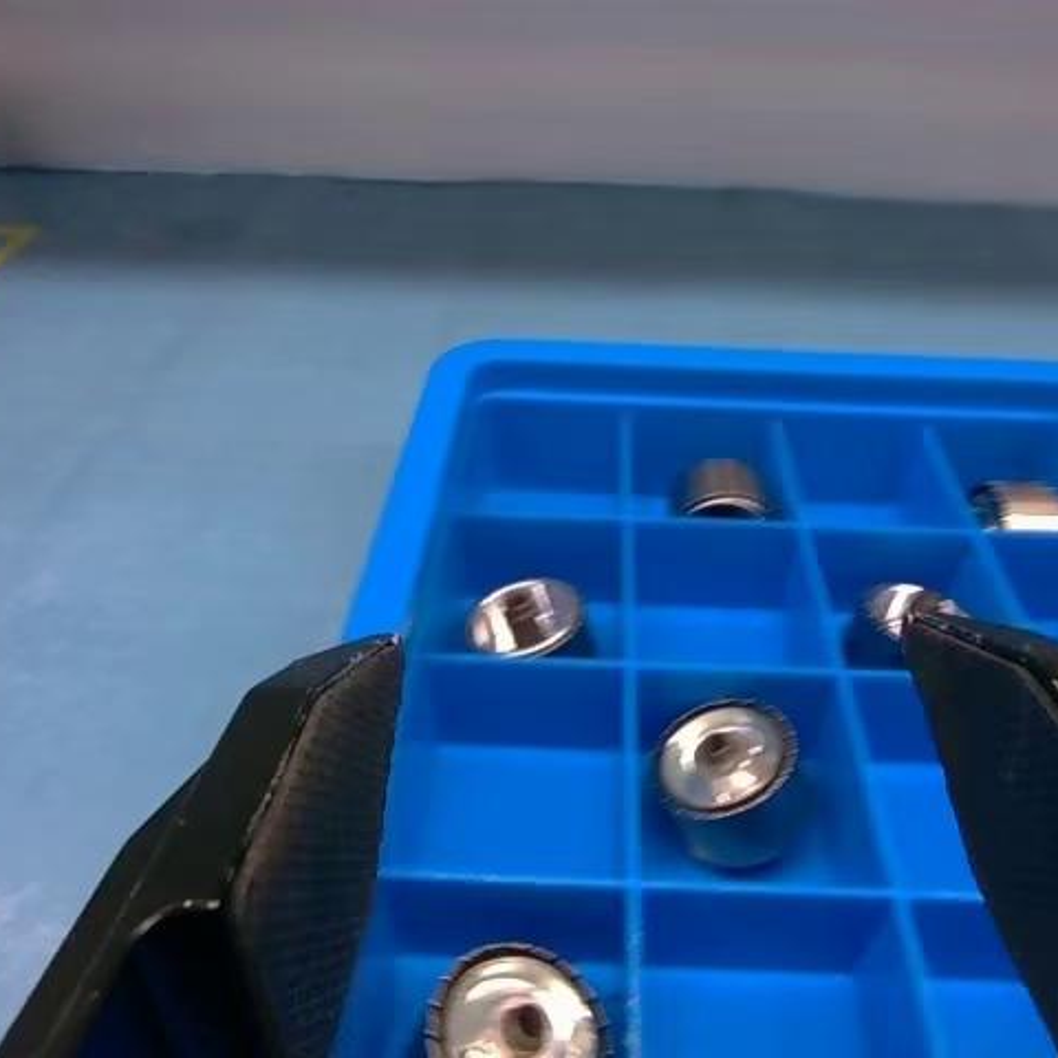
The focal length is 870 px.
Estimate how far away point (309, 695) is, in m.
0.08
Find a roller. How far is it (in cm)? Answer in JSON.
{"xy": [726, 761], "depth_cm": 20.3}
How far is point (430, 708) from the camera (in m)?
0.22
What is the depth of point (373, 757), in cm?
9.3
